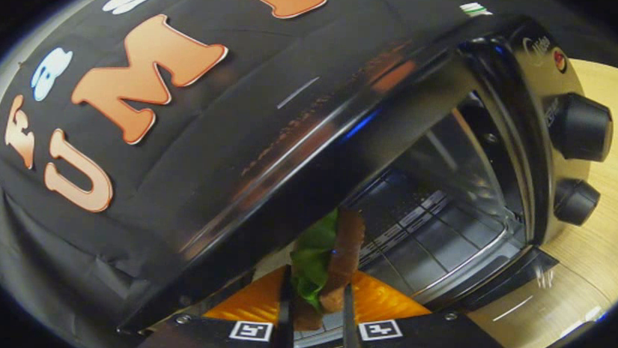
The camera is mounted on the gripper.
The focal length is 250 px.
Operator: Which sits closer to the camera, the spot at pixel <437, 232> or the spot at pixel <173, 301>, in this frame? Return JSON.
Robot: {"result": "spot at pixel <173, 301>"}
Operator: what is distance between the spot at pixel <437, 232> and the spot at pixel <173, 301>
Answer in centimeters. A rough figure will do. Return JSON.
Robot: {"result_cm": 19}
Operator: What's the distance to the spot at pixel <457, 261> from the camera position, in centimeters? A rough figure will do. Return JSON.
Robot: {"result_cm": 15}
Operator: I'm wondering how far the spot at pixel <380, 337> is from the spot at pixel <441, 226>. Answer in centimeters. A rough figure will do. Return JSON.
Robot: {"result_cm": 15}
